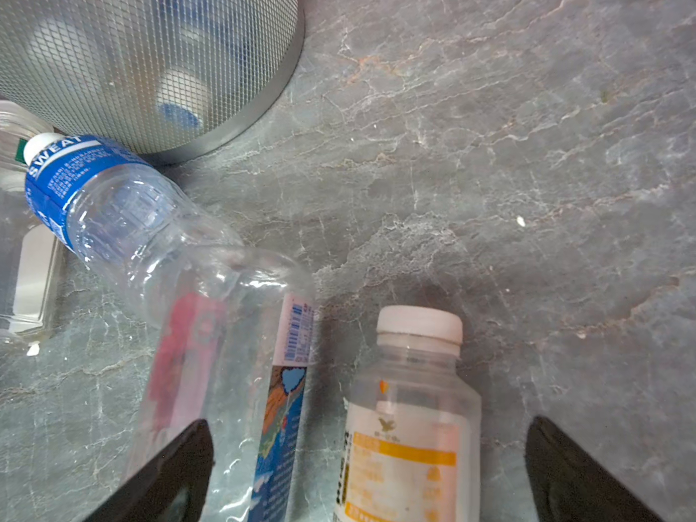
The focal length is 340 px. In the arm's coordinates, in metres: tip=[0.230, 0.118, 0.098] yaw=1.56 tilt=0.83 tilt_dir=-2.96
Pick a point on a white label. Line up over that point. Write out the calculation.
White label: pixel (395, 511)
Spot straight below the gripper: (380, 421)
Gap right in the picture ≈ 0.004 m
Gap up in the picture ≈ -0.026 m
Picture right, in the arm's axes = (cos(yaw), sin(yaw)) = (cos(1.56), sin(1.56)) = (0.011, 1.000)
Picture up, in the arm's axes = (-sin(yaw), cos(yaw)) = (-1.000, 0.011)
Move = gap right × picture right + gap up × picture up = 0.004 × (0.011, 1.000) + (-0.026) × (-1.000, 0.011) = (0.026, 0.004) m
Goal = tip + move = (0.230, 0.118) + (0.026, 0.004) = (0.256, 0.122) m
Length of the move = √(0.026² + 0.004²) = 0.026 m
Already lined up (within 0.02 m)? 0.026 ≥ 0.02, so no
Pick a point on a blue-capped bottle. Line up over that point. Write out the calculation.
Blue-capped bottle: pixel (228, 296)
Spot straight below the gripper: (380, 421)
Gap right in the picture ≈ -0.070 m
Gap up in the picture ≈ 0.047 m
Picture right, in the arm's axes = (cos(yaw), sin(yaw)) = (cos(1.56), sin(1.56)) = (0.011, 1.000)
Picture up, in the arm's axes = (-sin(yaw), cos(yaw)) = (-1.000, 0.011)
Move = gap right × picture right + gap up × picture up = -0.070 × (0.011, 1.000) + 0.047 × (-1.000, 0.011) = (-0.048, -0.069) m
Goal = tip + move = (0.230, 0.118) + (-0.048, -0.069) = (0.182, 0.049) m
Length of the move = √((-0.048)² + (-0.069)²) = 0.084 m
Already lined up (within 0.02 m)? 0.084 ≥ 0.02, so no
